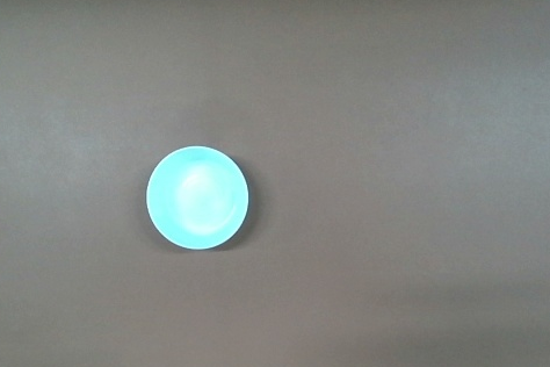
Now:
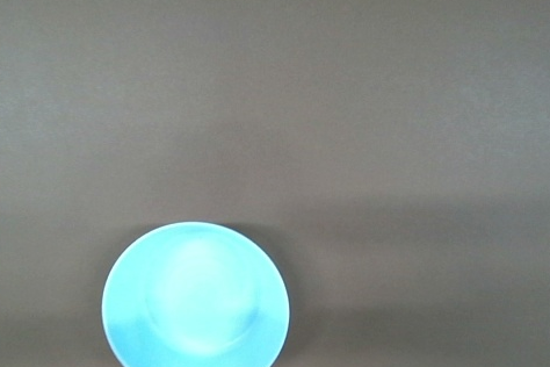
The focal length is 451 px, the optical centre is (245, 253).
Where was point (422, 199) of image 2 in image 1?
[324, 134]
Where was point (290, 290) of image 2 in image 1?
[253, 193]
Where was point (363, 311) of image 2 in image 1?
[296, 203]
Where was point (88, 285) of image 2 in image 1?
[137, 196]
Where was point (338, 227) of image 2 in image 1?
[277, 153]
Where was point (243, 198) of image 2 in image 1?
[222, 140]
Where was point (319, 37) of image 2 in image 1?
[258, 50]
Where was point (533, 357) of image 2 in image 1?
[402, 227]
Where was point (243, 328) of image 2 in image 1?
[226, 216]
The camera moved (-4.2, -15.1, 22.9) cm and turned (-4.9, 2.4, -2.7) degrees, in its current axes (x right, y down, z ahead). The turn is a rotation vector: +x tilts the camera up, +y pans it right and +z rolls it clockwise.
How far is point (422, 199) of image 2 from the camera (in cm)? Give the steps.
Match in image 1: (324, 134)
Lens distortion: small
Without the rotation = (324, 134) rotated by (4.9, -2.4, 2.7) degrees = (313, 96)
Parallax in x = 313 - 422 = -109 px
Pixels from centre = 313 - 245 = 68 px
Depth = (focal length * move right - pixels from centre * move ahead) / parallax = (451 * (-4.2) - 68 * 22.9) / (-109) = (-1894.2 - 1557.2) / (-109) = -3451.4 / (-109) = 31.7 cm
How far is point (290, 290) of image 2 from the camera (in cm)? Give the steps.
Match in image 1: (253, 193)
Lens distortion: small
Without the rotation = (253, 193) rotated by (4.9, -2.4, 2.7) degrees = (238, 153)
Parallax in y = 153 - 290 = -137 px
Pixels from centre = 153 - 253 = -100 px
Depth = (focal length * move down - pixels from centre * move ahead) / parallax = (451 * (-15.1) - (-100) * 22.9) / (-137) = (-6810.1 - (-2290)) / (-137) = -4520.1 / (-137) = 33.0 cm
